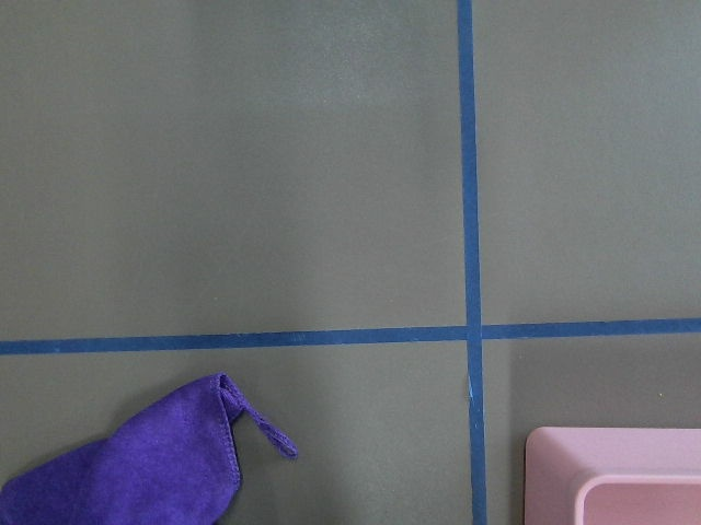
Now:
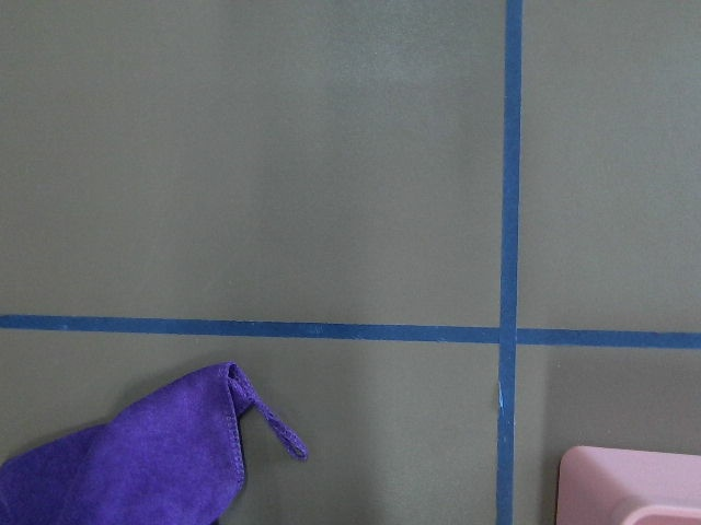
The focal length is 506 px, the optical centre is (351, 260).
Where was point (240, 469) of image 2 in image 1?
[236, 472]
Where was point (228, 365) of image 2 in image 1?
[219, 376]
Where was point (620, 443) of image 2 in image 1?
[577, 422]
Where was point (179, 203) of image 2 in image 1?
[162, 227]
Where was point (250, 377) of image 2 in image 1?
[240, 386]
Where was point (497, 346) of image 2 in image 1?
[465, 342]
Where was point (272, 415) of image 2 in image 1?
[262, 419]
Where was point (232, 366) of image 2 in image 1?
[223, 377]
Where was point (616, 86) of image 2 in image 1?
[559, 103]
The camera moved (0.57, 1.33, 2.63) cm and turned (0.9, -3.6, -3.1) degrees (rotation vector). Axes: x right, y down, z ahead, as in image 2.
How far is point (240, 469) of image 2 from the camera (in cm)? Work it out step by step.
Match in image 1: (236, 472)
Lens distortion: small
Without the rotation = (236, 472) rotated by (-0.9, 3.6, 3.1) degrees = (257, 473)
Shift in x = 257 - 240 = 17 px
Pixels from centre = 257 - 351 = -94 px
Depth = (focal length * move right - pixels from centre * move ahead) / shift = (506 * 0.57 - (-94) * 2.63) / 17 = (288.42 - (-247.22)) / 17 = 535.64 / 17 = 31.5 cm
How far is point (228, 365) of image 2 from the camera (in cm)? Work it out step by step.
Match in image 1: (219, 376)
Lens distortion: small
Without the rotation = (219, 376) rotated by (-0.9, 3.6, 3.1) degrees = (246, 376)
Shift in x = 246 - 228 = 18 px
Pixels from centre = 246 - 351 = -105 px
Depth = (focal length * move right - pixels from centre * move ahead) / shift = (506 * 0.57 - (-105) * 2.63) / 18 = (288.42 - (-276.15)) / 18 = 564.57 / 18 = 31.4 cm
